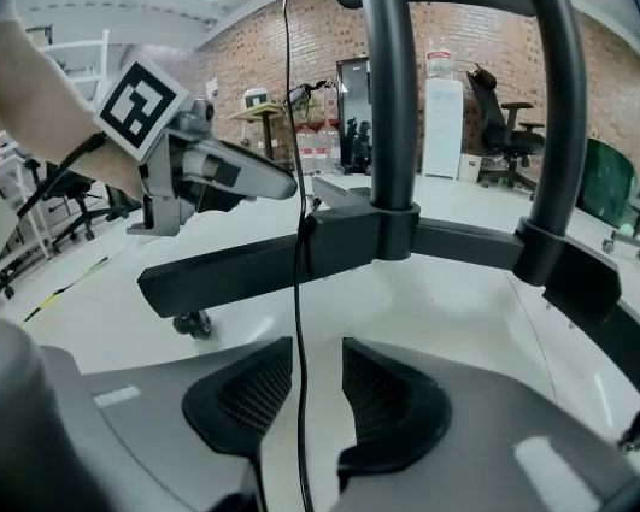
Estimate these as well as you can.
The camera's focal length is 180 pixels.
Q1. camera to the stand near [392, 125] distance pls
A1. 0.15m

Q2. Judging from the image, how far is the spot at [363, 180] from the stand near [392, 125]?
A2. 1.19m

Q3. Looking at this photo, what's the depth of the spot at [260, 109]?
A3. 1.44m

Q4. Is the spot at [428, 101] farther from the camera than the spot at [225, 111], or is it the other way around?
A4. The spot at [225, 111]

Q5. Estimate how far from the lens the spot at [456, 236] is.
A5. 0.18m

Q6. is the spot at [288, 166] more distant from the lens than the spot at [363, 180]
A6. Yep

